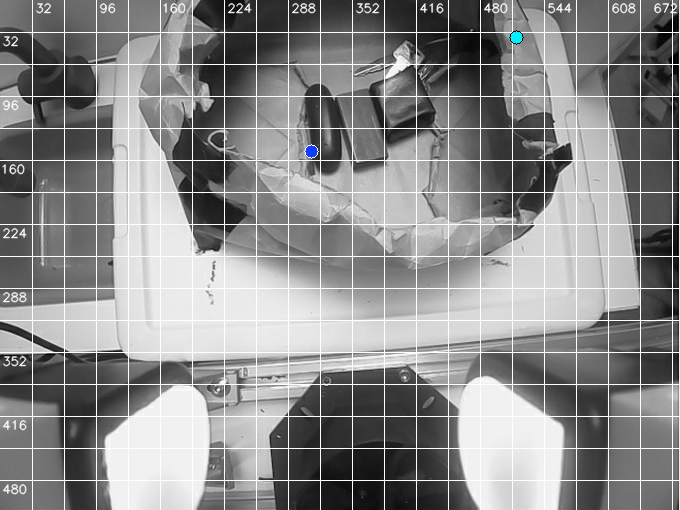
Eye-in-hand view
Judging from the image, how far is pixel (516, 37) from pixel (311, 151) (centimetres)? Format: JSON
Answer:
{"estimate_cm": 16.0}
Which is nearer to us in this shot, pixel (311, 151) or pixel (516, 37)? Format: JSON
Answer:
{"estimate": "pixel (516, 37)"}
